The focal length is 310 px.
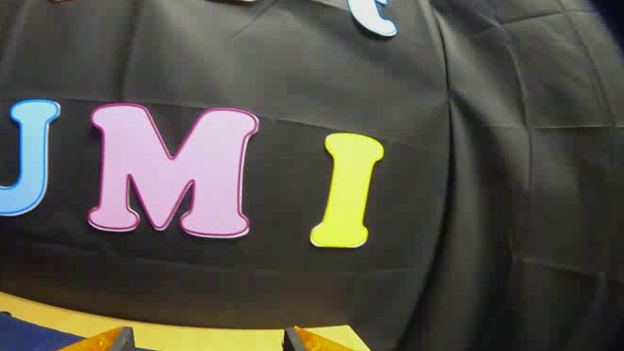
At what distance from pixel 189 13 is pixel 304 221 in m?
0.634

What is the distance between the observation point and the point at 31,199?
0.445 m

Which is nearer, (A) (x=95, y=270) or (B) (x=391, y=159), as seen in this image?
(A) (x=95, y=270)

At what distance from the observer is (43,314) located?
0.436 meters

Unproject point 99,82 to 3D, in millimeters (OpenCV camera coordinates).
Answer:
(-443, -250, 510)

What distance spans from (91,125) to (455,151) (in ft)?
3.304

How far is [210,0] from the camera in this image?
0.617m

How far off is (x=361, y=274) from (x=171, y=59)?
772 millimetres

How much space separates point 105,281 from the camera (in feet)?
1.765

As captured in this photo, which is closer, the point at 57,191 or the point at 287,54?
the point at 57,191

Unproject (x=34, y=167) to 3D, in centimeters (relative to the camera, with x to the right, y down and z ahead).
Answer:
(-59.1, -3.3, 44.6)

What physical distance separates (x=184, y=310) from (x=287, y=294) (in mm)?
262

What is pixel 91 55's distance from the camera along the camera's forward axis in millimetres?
495

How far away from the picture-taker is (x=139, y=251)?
22.10 inches

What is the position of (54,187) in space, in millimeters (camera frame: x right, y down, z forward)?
(-547, 21, 475)

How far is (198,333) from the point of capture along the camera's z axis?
61.2cm

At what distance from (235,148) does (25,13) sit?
0.714m

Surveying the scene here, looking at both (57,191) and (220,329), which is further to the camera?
(220,329)

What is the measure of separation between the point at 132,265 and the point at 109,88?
1.530 feet

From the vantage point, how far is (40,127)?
1.474ft

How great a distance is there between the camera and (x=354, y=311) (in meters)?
0.799
